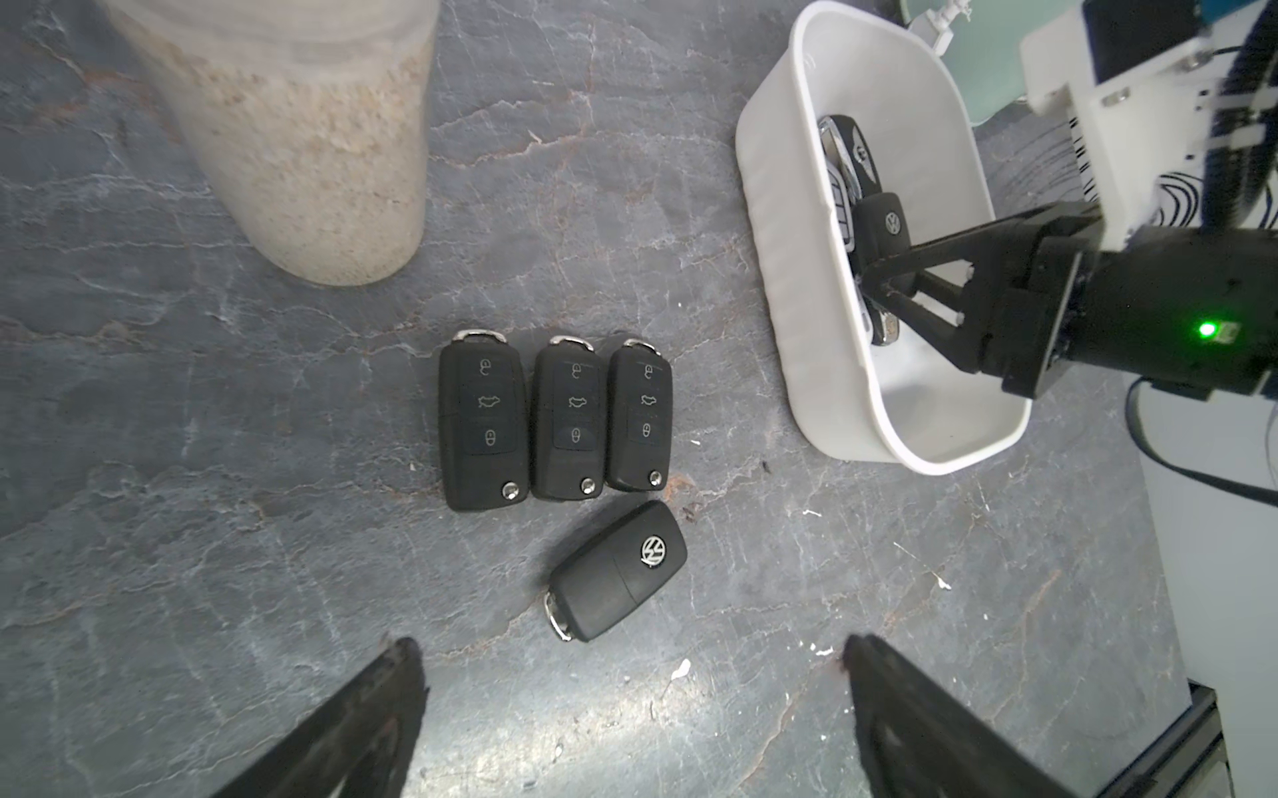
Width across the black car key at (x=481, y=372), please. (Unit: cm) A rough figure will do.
Approx. 3 cm.
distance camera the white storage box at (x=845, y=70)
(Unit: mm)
Approx. 285 mm.
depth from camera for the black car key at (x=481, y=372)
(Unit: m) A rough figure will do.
Approx. 0.18 m.
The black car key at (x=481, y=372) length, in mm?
Approx. 70 mm.
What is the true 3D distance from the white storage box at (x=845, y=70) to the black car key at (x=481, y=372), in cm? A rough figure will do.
Approx. 29 cm.
